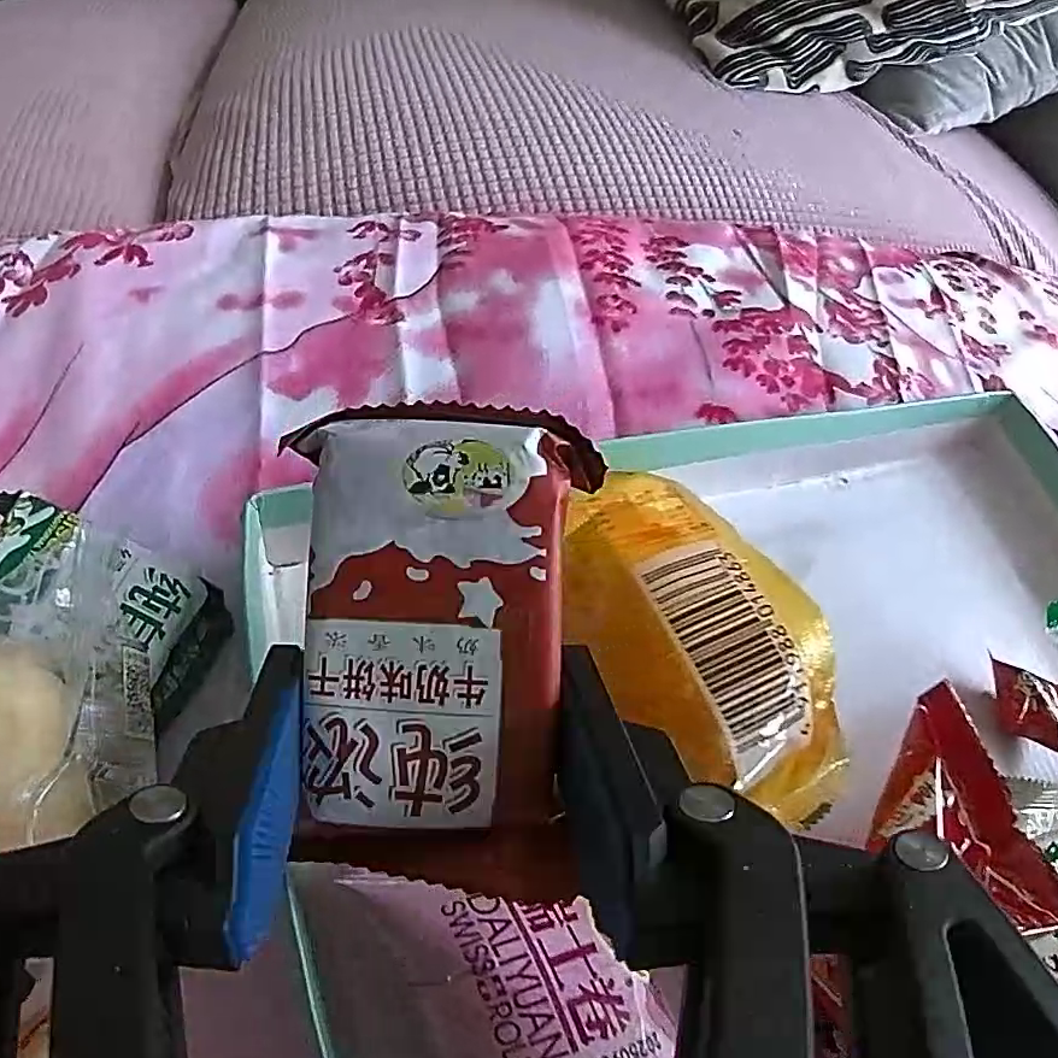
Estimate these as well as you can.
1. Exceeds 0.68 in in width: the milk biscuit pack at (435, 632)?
Yes
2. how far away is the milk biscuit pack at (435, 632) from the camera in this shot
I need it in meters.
In this image, the depth of the milk biscuit pack at (435, 632) is roughly 0.106 m.
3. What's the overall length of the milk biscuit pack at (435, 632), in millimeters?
The longest visible dimension of the milk biscuit pack at (435, 632) is 64 mm.
